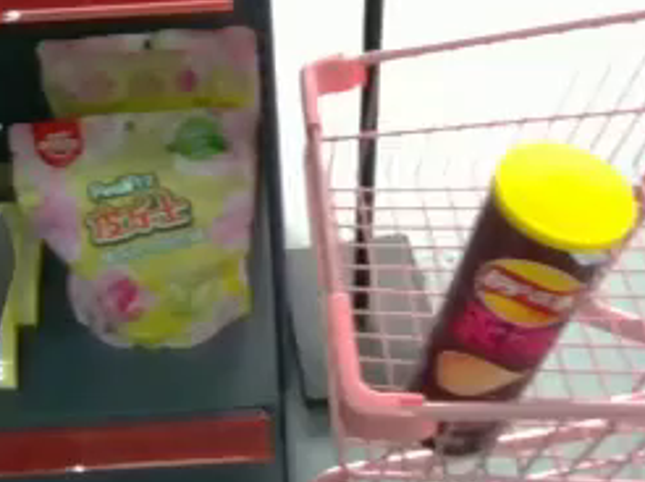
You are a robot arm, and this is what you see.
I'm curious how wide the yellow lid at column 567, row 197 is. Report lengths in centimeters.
6.5
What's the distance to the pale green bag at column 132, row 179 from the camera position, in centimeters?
62.6
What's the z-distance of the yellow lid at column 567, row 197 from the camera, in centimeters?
39.9
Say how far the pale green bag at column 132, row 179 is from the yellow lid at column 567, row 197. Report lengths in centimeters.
33.0
